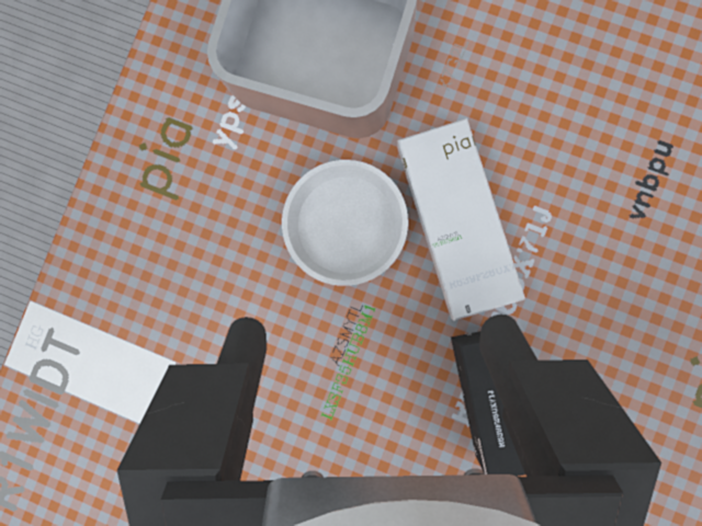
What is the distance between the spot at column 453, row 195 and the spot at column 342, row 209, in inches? 2.1 inches
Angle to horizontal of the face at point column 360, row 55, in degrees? 0°
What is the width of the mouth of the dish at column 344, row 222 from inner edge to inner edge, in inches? 2.1 inches
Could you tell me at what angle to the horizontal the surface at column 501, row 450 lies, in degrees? 0°
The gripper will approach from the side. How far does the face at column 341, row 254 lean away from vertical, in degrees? 90°
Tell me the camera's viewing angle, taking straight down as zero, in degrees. 5°
